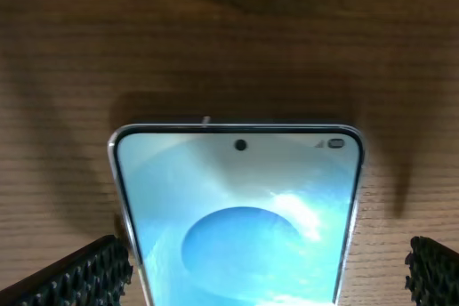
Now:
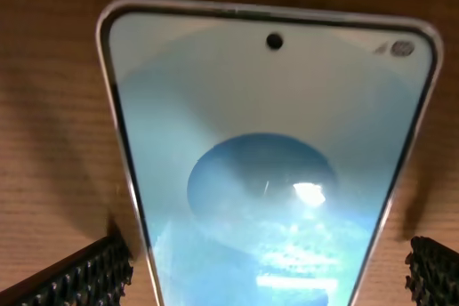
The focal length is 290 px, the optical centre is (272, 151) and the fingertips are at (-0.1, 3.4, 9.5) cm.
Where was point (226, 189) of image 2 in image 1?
[214, 251]
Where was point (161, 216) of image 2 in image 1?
[160, 271]
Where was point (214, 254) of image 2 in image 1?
[208, 302]
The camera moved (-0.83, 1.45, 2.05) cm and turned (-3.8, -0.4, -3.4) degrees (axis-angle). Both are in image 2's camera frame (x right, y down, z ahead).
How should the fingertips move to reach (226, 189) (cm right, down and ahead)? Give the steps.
Match in image 1: (214, 251)
Lens distortion: small
Corrected for the turn = (214, 251) rotated by (3.8, 0.4, 3.4) degrees = (212, 226)
Parallax in y = 226 − 189 = 37 px
Pixels from centre = 226 − 151 = 75 px
Depth = (focal length × move down − pixels from centre × move ahead) / parallax = (290 × 1.45 − 75 × 2.05) / 37 = (420.5 − 153.75) / 37 = 266.75 / 37 = 7.2 cm
Right of the camera = (x − centre x) × depth / focal length = (226 − 272) × 7.2 / 290 = -1.1 cm
Down from the camera = (y − centre y) × depth / focal length = (189 − 151) × 7.2 / 290 = 0.9 cm
From the fingertips = (right, down, depth) − fingertips = (-1.1, 0.9, 7.2) − (-0.1, 3.4, 9.5) = (-1.0, -2.5, -2.3) cm
Between the fingers? no
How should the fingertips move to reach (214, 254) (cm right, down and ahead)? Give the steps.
Match in image 1: (208, 302)
Lens distortion: small, but the parallax is too slight for a reliable depth
Depth by eye ≈ 8.8 cm
Right of the camera = (x − centre x) × depth / focal length = (214 − 272) × 8.8 / 290 = -1.8 cm
Down from the camera = (y − centre y) × depth / focal length = (254 − 151) × 8.8 / 290 = 3.1 cm
From the fingertips = (right, down, depth) − fingertips = (-1.8, 3.1, 8.8) − (-0.1, 3.4, 9.5) = (-1.7, -0.3, -0.7) cm
Between the fingers? yes
